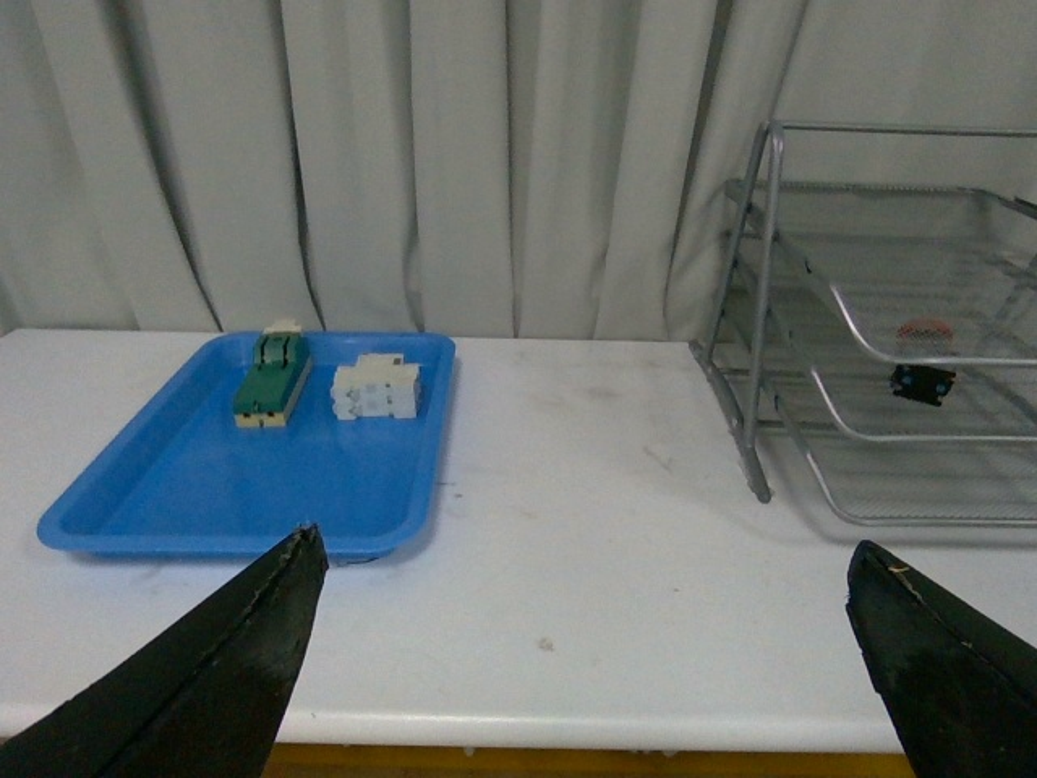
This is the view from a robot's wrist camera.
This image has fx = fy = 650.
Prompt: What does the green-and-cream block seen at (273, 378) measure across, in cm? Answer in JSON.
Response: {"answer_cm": 5.3}

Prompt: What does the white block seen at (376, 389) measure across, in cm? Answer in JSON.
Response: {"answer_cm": 7.8}

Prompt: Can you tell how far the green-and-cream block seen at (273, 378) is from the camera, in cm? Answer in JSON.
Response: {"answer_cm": 61.4}

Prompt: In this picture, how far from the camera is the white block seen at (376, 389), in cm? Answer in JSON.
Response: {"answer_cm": 59.5}

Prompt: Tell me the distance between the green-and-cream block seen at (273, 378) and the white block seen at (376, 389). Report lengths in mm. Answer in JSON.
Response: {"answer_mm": 105}

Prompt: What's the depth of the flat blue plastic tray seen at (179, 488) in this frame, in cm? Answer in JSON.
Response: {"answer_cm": 52.6}

